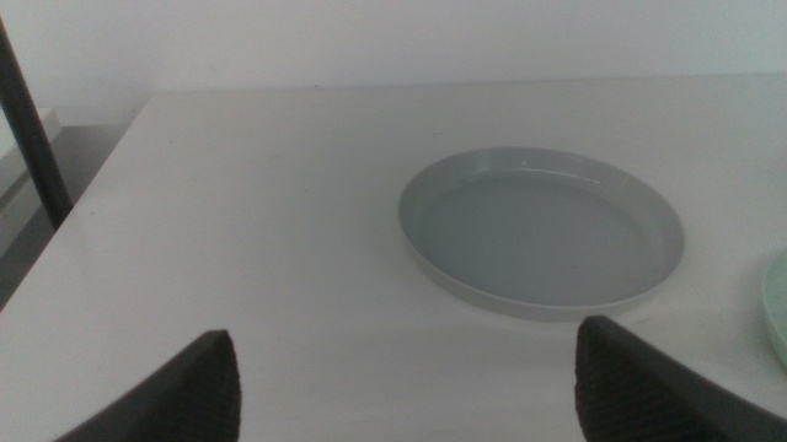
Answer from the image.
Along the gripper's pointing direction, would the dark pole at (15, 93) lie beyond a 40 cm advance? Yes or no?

No

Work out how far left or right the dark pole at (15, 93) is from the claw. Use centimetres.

Left: 24.8 cm

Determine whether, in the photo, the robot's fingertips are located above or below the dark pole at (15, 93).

Below

